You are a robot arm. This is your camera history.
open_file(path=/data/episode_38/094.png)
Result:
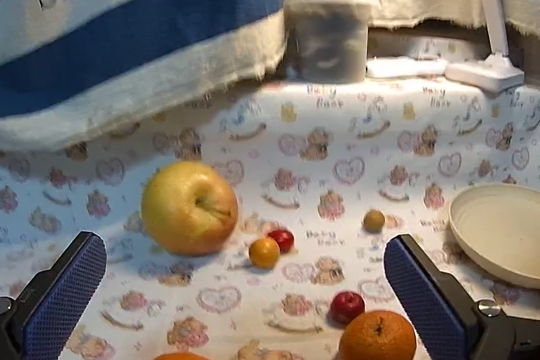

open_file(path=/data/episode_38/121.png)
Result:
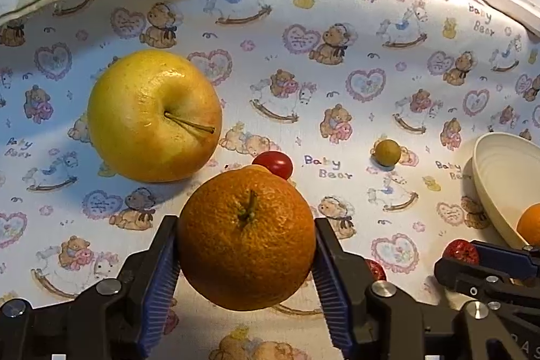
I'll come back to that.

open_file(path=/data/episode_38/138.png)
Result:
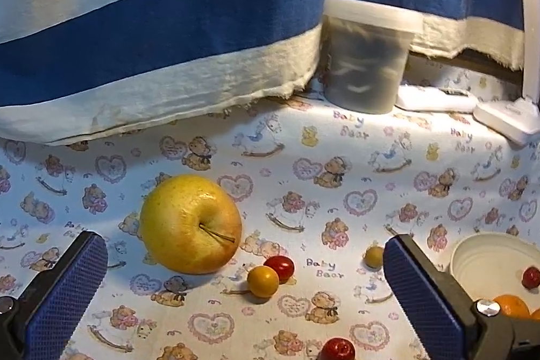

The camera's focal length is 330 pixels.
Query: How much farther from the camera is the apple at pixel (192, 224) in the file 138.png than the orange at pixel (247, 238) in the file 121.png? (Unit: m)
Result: 0.165 m
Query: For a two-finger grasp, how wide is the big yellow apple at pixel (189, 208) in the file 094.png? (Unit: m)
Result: 0.088 m
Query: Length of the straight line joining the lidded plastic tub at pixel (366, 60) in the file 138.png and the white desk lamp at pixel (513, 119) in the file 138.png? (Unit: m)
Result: 0.207 m
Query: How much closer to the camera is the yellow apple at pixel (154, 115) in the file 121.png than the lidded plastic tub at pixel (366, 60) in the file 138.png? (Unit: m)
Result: 0.105 m
